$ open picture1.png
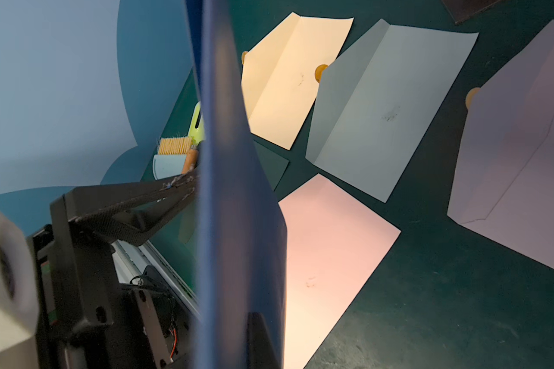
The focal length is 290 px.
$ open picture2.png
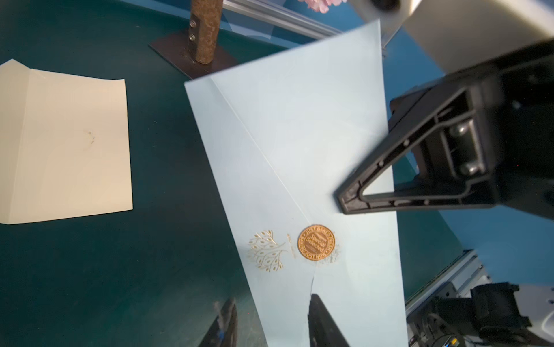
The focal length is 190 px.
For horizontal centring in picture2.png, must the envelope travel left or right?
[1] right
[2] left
[1]

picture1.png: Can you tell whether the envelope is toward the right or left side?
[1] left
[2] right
[2]

